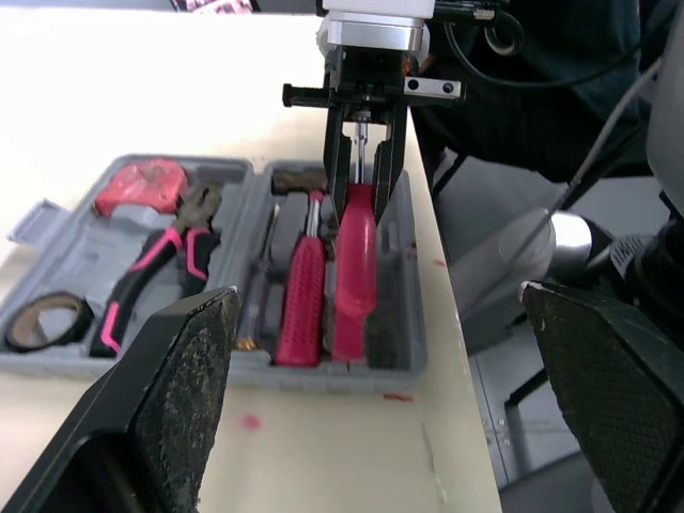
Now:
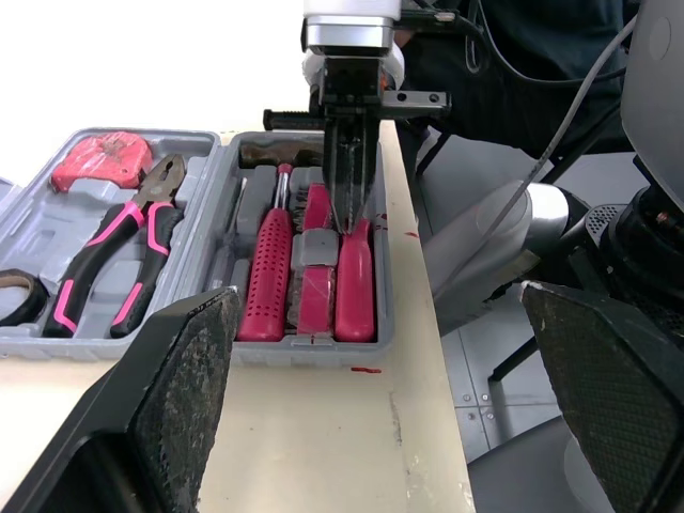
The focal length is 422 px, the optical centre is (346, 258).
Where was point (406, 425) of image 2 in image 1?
[438, 454]
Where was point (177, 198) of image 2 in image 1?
[214, 224]
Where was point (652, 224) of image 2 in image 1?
[678, 258]
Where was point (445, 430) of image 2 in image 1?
[476, 459]
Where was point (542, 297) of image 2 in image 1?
on the gripper
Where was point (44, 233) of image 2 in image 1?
[88, 256]
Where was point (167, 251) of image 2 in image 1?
[205, 276]
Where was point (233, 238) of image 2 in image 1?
[268, 265]
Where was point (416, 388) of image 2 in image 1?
[447, 416]
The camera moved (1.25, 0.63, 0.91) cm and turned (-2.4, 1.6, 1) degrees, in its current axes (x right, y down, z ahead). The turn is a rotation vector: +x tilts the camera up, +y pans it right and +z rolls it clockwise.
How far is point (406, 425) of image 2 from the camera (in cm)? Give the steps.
In image 1: (438, 454)
Lens distortion: small
Corrected for the turn = (438, 454) rotated by (2.4, -1.6, -1) degrees = (427, 430)
Shift in x = 427 - 406 = 21 px
Pixels from centre = 427 - 346 = 81 px
Depth = (focal length * move right - pixels from centre * move ahead) / shift = (422 * 1.25 - 81 * 0.91) / 21 = (527.5 - 73.71) / 21 = 453.79 / 21 = 21.6 cm
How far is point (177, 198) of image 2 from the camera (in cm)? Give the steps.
In image 1: (214, 224)
Lens distortion: small
Corrected for the turn = (214, 224) rotated by (2.4, -1.6, -1) degrees = (200, 208)
Shift in x = 200 - 177 = 23 px
Pixels from centre = 200 - 346 = -146 px
Depth = (focal length * move right - pixels from centre * move ahead) / shift = (422 * 1.25 - (-146) * 0.91) / 23 = (527.5 - (-132.86)) / 23 = 660.36 / 23 = 28.7 cm
